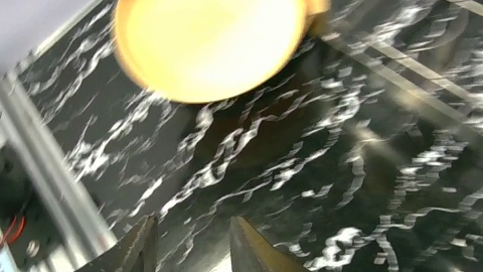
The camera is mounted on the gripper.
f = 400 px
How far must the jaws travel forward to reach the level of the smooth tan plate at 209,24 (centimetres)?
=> 33.8
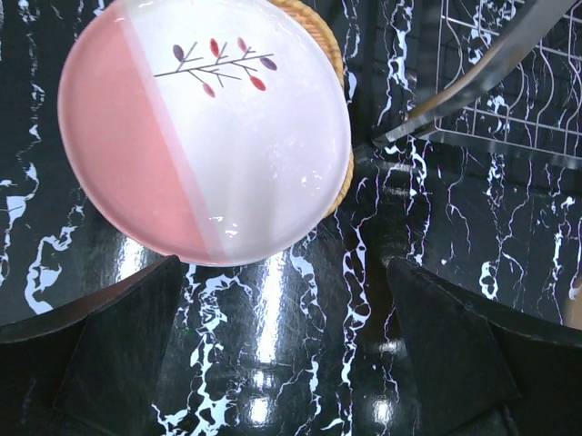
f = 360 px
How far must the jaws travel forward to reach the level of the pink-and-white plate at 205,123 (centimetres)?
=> 13.9
